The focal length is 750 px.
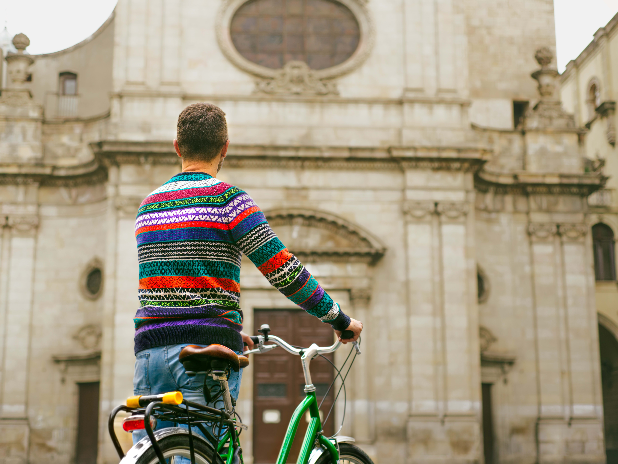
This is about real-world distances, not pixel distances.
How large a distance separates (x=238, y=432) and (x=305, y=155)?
15.2 m

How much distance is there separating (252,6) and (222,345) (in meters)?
18.2

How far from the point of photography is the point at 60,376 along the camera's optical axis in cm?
1956

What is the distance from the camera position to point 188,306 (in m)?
3.62

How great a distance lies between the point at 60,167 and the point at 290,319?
294 inches

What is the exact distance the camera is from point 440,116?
1953 cm

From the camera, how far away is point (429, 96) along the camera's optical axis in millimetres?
19625

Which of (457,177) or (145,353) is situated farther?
(457,177)

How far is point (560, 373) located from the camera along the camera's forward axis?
20.3 metres

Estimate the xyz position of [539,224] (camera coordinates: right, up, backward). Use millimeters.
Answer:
(6451, 208, -20984)

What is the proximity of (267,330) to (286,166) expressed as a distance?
1459cm

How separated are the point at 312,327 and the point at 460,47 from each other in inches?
330

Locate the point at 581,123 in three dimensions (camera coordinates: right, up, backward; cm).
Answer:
(1210, 483, -3334)

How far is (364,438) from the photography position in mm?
17891

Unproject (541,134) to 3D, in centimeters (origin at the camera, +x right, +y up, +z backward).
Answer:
(668, 281, -2153)

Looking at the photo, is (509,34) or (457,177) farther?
(509,34)

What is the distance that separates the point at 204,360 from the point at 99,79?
2525 cm

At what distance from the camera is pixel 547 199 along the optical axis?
21141 mm

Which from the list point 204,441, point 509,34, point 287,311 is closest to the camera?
point 204,441

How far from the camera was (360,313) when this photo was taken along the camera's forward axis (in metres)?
18.5

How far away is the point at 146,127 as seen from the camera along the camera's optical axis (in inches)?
741

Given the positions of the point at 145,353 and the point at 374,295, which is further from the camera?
the point at 374,295

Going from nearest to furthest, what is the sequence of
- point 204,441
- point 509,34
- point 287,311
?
point 204,441
point 287,311
point 509,34
